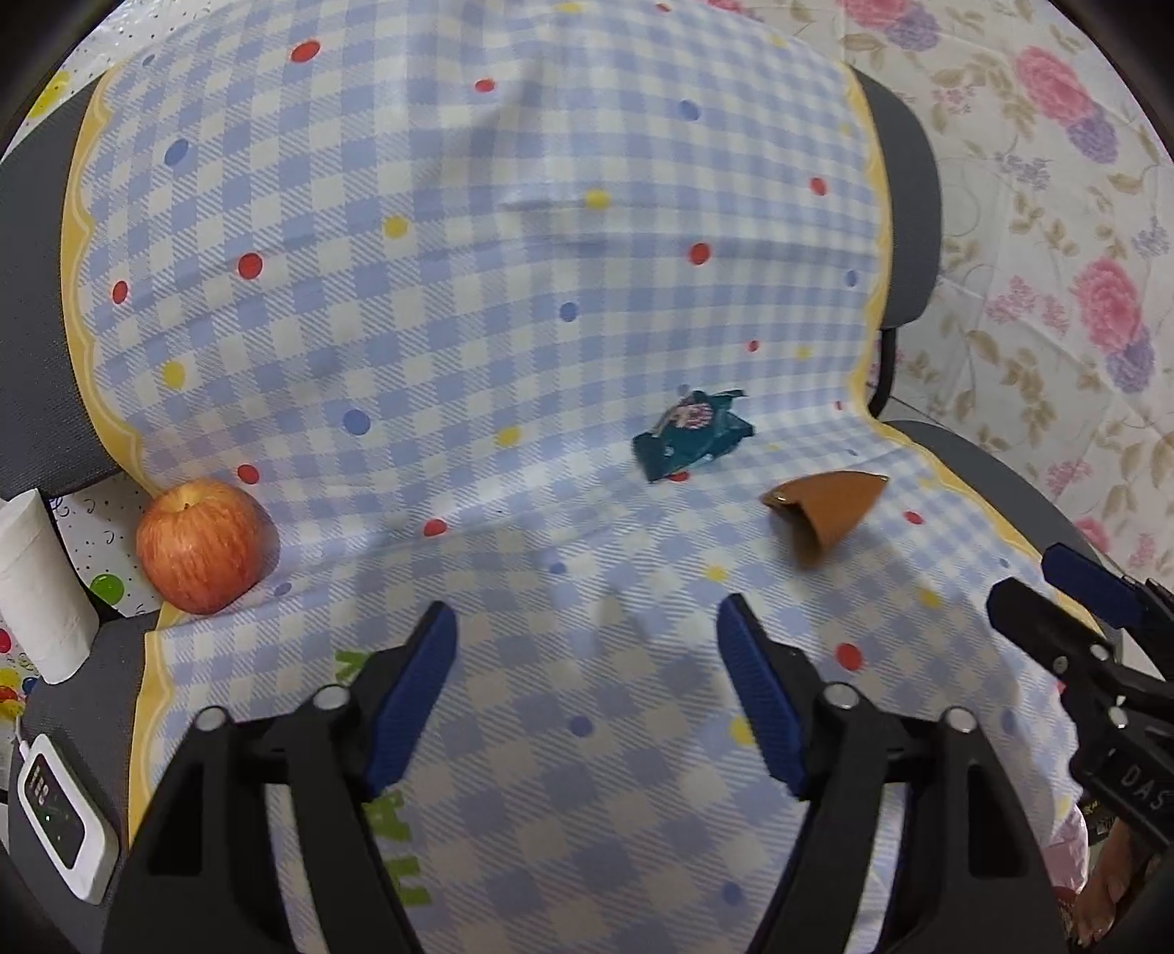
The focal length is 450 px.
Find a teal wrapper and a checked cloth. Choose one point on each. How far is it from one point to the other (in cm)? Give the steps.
Teal wrapper: at (690, 434), depth ~ 27.0 cm
Checked cloth: at (439, 293), depth ~ 19.2 cm
Offset across the image ~ 14.5 cm
Depth offset = 27.0 - 19.2 = 7.8 cm
Total distance = sqrt(offset across the image**2 + depth offset**2) = sqrt(14.5**2 + 7.8**2) = 16.5 cm
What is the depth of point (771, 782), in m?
0.127
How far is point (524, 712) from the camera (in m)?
0.151
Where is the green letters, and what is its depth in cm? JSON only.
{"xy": [400, 829], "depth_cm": 11.4}
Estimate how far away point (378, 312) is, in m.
0.182
